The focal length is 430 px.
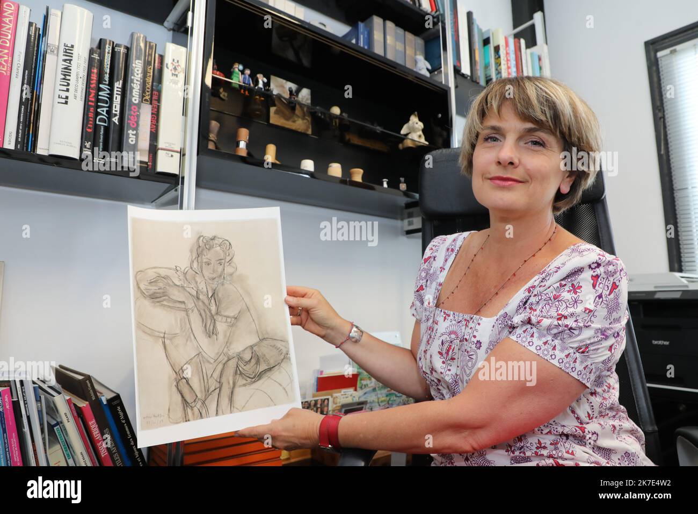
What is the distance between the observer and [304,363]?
1.61 m

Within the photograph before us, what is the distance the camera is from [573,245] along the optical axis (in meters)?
0.88

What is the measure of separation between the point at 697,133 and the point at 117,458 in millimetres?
2647

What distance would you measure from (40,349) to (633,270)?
252 cm

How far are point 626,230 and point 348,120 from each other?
5.34 ft

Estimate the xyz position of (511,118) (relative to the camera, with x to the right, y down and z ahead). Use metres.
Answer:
(0.35, -0.30, 0.92)

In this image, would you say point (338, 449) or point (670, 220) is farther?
point (670, 220)

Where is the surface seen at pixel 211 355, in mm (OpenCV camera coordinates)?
(-272, 195, 847)

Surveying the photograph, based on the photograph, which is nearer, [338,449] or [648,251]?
[338,449]

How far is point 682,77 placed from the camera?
211cm

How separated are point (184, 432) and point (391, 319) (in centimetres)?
121

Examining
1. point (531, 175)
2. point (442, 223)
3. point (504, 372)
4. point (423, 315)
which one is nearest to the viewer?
point (504, 372)

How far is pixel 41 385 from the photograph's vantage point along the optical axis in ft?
3.18

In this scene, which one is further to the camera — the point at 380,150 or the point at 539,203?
the point at 380,150

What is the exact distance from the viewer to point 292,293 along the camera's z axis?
1038mm

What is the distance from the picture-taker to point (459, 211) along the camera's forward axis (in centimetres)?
127

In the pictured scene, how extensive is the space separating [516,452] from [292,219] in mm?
1117

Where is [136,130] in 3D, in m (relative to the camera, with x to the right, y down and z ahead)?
(-0.55, -0.33, 1.11)

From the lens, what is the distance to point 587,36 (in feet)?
7.97

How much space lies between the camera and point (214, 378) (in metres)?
0.84

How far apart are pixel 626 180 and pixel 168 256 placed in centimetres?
232

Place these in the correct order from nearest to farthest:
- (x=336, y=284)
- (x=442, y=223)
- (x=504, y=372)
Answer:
(x=504, y=372)
(x=442, y=223)
(x=336, y=284)

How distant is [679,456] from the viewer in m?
0.88
